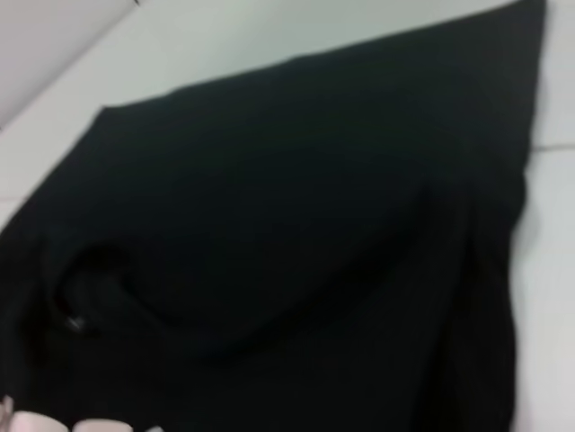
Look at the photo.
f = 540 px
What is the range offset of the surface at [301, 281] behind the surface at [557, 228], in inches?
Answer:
1.8
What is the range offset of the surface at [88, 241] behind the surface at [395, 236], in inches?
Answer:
6.0
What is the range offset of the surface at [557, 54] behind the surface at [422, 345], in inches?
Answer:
5.4
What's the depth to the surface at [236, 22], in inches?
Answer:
30.1
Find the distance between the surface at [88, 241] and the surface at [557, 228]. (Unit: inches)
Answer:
14.7
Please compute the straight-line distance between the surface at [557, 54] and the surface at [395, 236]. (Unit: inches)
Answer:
7.8
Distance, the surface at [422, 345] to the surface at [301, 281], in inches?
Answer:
3.7
